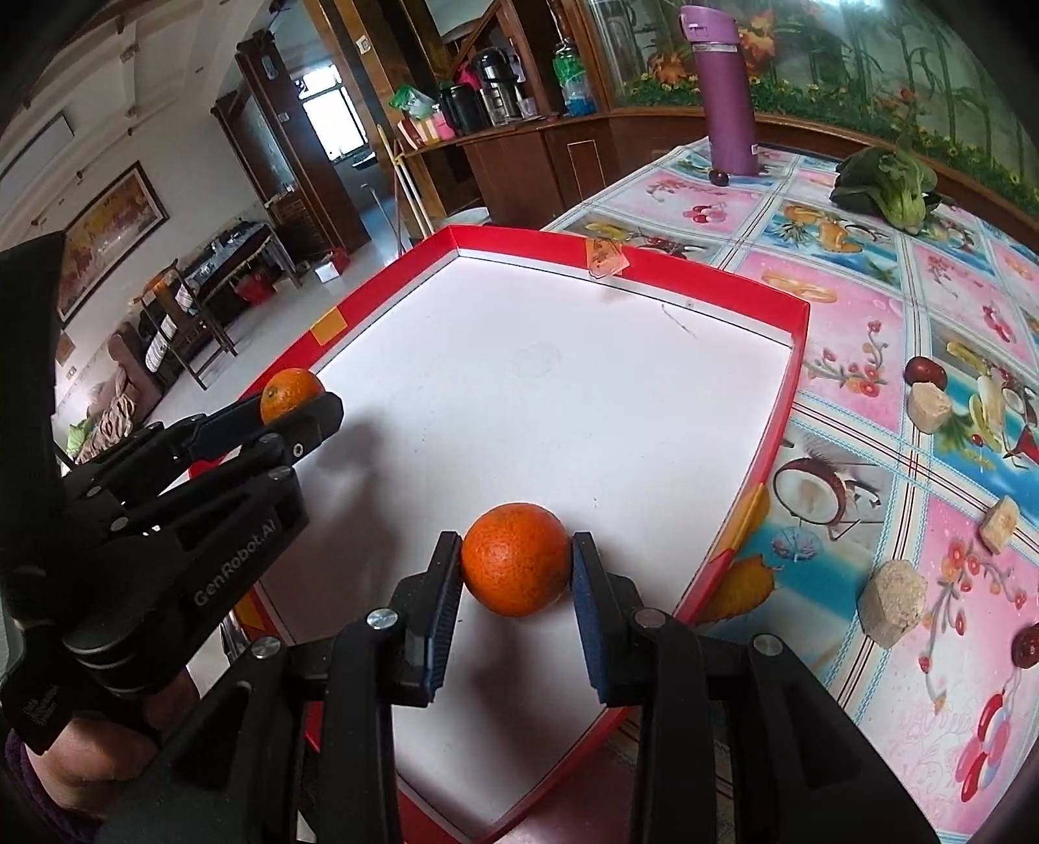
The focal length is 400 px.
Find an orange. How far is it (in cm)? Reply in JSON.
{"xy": [517, 546], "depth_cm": 10.3}
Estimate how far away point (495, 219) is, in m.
1.57
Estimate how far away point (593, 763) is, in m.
0.09
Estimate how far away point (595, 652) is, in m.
0.07
